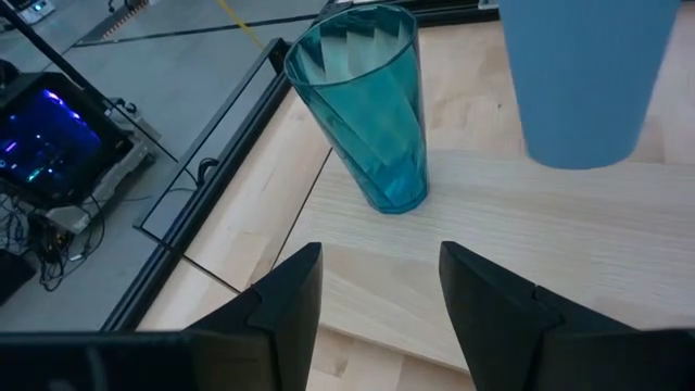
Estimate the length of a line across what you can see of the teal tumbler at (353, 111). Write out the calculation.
Physical size ≈ 7.5 cm
Endpoints: (313, 115), (421, 106)
Apparent size = √((421 - 313)² + (115 - 106)²) = 108 px
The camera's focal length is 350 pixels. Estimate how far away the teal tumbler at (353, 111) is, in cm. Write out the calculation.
Distance from the camera = focal length × physical size / apparent size = 350 × 7.5 / 108 = 24.3 cm
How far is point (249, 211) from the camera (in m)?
0.450
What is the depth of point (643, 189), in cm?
27.0
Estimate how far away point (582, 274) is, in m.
0.247
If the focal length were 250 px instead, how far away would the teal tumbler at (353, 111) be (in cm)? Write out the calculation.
Distance from the camera = focal length × physical size / apparent size = 250 × 7.5 / 108 = 17.4 cm
